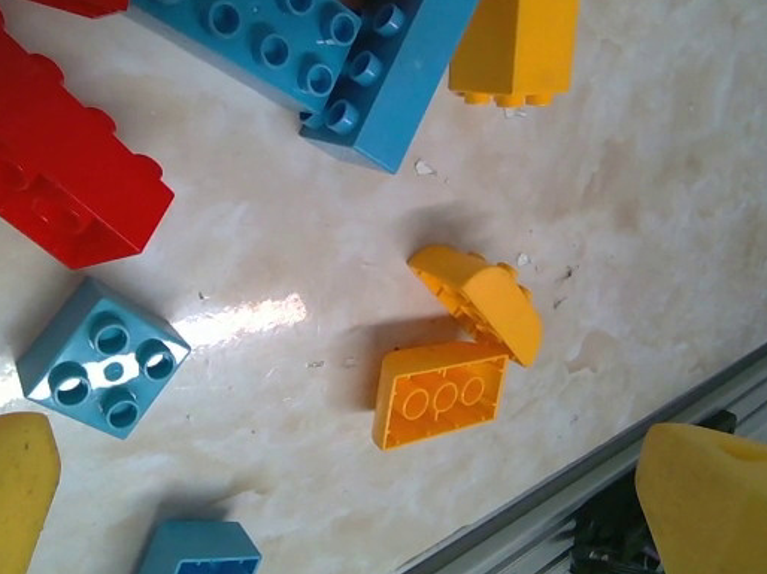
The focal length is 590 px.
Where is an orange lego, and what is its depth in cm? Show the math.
Position in the image: (437, 389)
Endpoints: (430, 346), (446, 432)
Span in the image = sqrt((446 - 430)**2 + (432 - 346)**2) = 87 px
Real span ~ 3.6 cm
Depth = focal length * real span / span in the image = 590 * 3.6 / 87 = 24.4 cm
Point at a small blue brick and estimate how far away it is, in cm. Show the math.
Position in the image: (103, 360)
Endpoints: (47, 323), (153, 401)
Span in the image = sqrt((153 - 47)**2 + (401 - 323)**2) = 132 px
Real span ~ 3.6 cm
Depth = focal length * real span / span in the image = 590 * 3.6 / 132 = 16.1 cm
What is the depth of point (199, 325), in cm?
19.0
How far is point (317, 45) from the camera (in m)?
0.168
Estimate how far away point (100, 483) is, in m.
0.184
